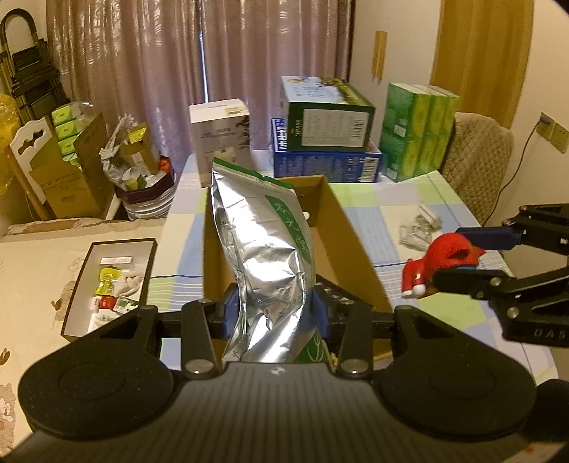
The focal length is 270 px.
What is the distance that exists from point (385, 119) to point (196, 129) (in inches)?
19.20

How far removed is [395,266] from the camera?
1.608 feet

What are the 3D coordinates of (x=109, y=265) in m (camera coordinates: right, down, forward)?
(-0.570, 0.134, 0.761)

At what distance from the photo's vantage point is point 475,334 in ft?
1.187

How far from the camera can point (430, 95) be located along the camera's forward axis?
54.4 cm

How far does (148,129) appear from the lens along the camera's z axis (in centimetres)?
104.5

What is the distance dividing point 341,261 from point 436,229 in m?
0.311

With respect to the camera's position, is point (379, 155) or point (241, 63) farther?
point (241, 63)

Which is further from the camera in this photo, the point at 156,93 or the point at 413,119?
the point at 156,93

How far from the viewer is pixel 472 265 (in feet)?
0.472

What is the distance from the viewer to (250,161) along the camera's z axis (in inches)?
25.78

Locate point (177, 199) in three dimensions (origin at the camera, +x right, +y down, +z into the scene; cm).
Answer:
(-24.8, -6.5, 62.4)

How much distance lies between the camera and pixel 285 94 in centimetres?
59.6

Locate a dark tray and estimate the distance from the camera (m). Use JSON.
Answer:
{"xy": [76, 295], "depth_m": 0.595}

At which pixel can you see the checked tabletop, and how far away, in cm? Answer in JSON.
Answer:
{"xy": [408, 210], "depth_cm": 61.3}

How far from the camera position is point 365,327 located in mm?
80

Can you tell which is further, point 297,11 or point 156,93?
point 156,93

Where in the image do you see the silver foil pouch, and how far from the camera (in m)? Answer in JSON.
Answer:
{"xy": [265, 256], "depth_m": 0.149}

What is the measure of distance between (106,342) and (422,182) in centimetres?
82.2

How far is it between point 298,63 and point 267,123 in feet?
1.390

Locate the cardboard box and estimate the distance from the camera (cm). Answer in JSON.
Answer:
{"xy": [350, 249], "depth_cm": 38.9}
